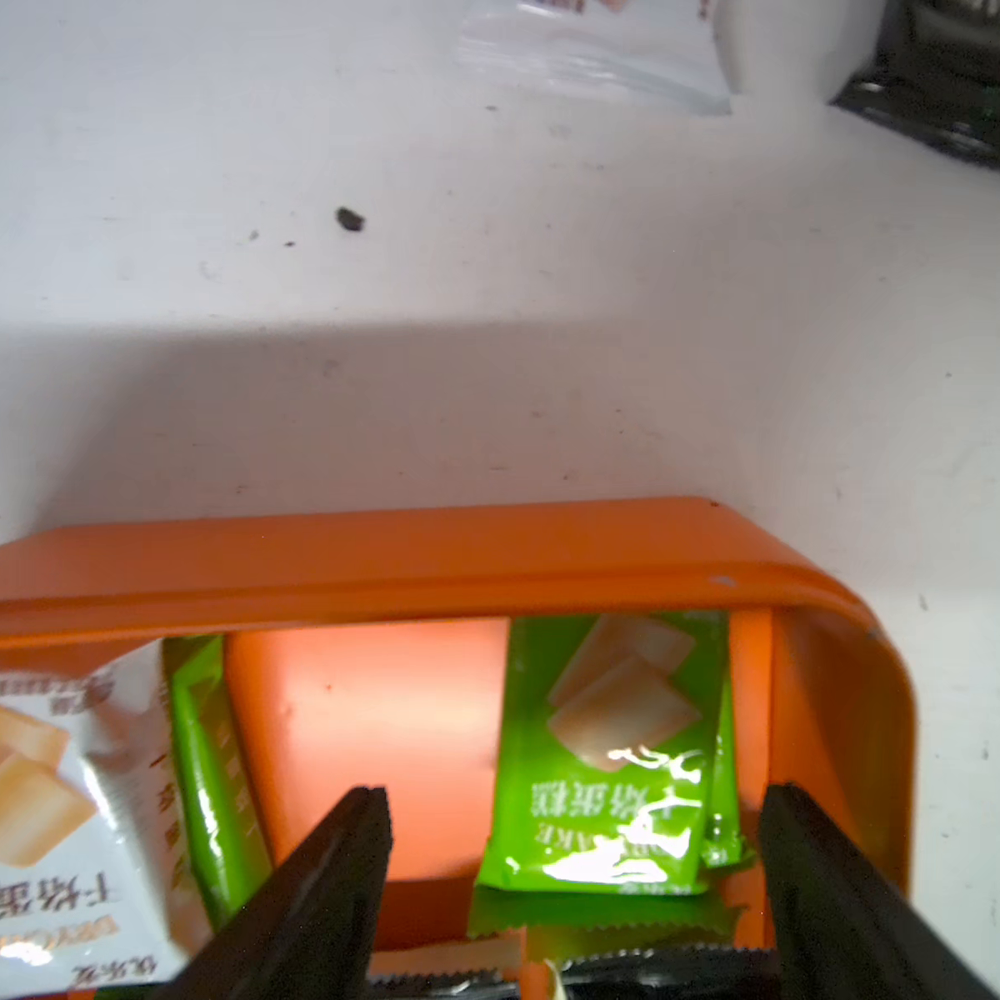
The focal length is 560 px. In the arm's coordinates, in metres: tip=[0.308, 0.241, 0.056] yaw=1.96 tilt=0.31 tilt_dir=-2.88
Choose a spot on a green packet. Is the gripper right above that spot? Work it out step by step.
Green packet: at (599, 753)
Going straight down, the gripper lands at: (568, 737)
Offset right in the image ≈ 0.006 m
Offset up in the image ≈ -0.003 m
Image right, in the arm's axes = (cos(yaw), sin(yaw)) = (cos(1.96), sin(1.96)) = (-0.379, 0.925)
Image up, in the arm's axes = (-sin(yaw), cos(yaw)) = (-0.925, -0.379)
Move = offset right · image right + offset up · image up = 0.006 · (-0.379, 0.925) + (-0.003) · (-0.925, -0.379) = (0.001, 0.007) m
Target = tip + move = (0.308, 0.241) + (0.001, 0.007) = (0.309, 0.248) m
Distance to move = √(0.001² + 0.007²) = 0.007 m
Lined up (within 0.02 m)? 0.007 < 0.02, so yes
